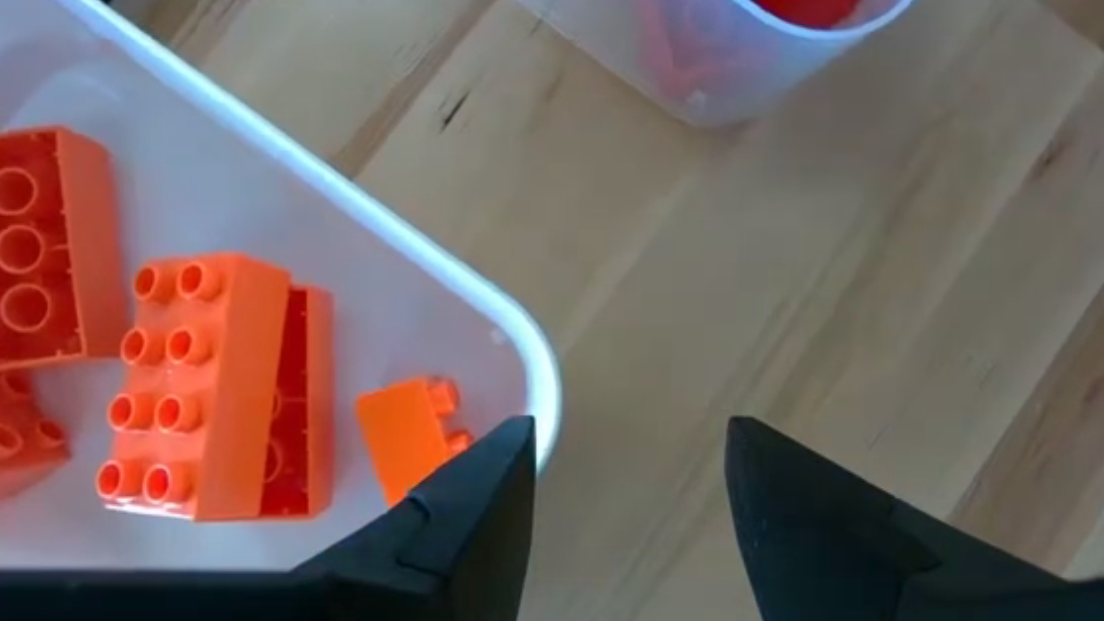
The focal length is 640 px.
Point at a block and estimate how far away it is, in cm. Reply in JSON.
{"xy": [30, 186], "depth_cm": 17.7}
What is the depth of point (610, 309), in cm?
20.4
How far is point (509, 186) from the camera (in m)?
0.203
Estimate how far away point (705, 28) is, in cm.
14.8
